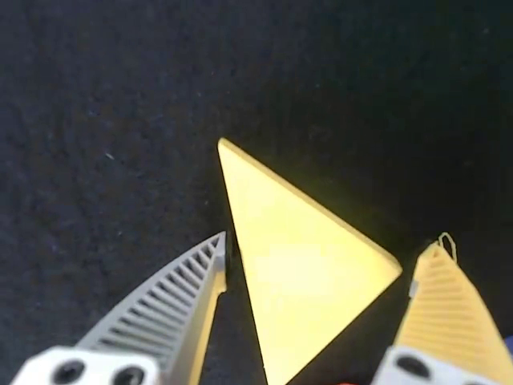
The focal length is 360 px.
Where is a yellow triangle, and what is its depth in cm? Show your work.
Pixel: (314, 272)
Endpoints: (243, 263), (366, 237)
Apparent span = sqrt((366 - 243)^2 + (263 - 237)^2) = 126 px
Physical span: about 3.9 cm
Depth = focal length * physical span / apparent span = 360 * 3.9 / 126 = 11.1 cm
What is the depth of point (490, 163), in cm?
11.0
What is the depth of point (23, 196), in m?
0.12
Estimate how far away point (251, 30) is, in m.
0.10
